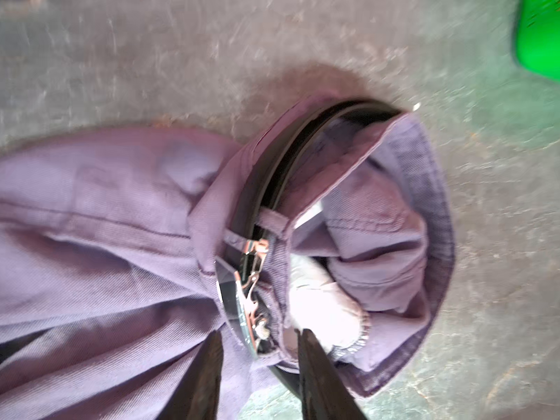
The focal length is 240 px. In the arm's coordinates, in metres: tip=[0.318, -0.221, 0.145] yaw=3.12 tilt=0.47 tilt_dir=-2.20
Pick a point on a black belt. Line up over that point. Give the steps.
Black belt: at (240, 266)
Spot straight below the gripper: (234, 281)
Error right in the image: about 0.004 m
Error up in the image: about 0.010 m
Image right, in the arm's axes = (cos(yaw), sin(yaw)) = (cos(3.12), sin(3.12)) = (-1.000, 0.022)
Image up, in the arm's axes = (-sin(yaw), cos(yaw)) = (-0.022, -1.000)
Move = error right * image right + error up * image up = 0.004 * (-1.000, 0.022) + 0.010 * (-0.022, -1.000) = (-0.004, -0.010) m
Target = tip + move = (0.318, -0.221) + (-0.004, -0.010) = (0.314, -0.231) m
Distance to move = sqrt((-0.004)^2 + (-0.010)^2) = 0.011 m
Lined up to begin with (within 0.02 m)? 0.011 < 0.02, so yes
